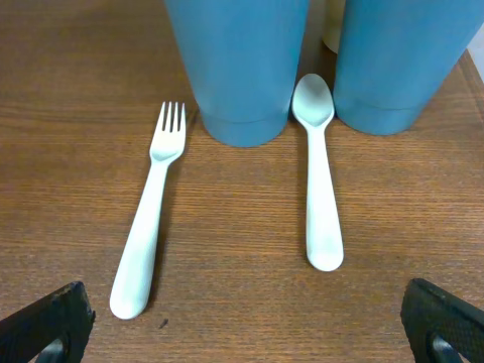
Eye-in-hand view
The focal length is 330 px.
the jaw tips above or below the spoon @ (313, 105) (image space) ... Below
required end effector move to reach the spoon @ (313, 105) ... Right by 5.0 centimeters / up by 1.3 centimeters / forward by 18.8 centimeters
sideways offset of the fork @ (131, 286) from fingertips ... Left by 6.8 centimeters
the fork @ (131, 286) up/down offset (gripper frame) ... Down by 6.5 centimeters
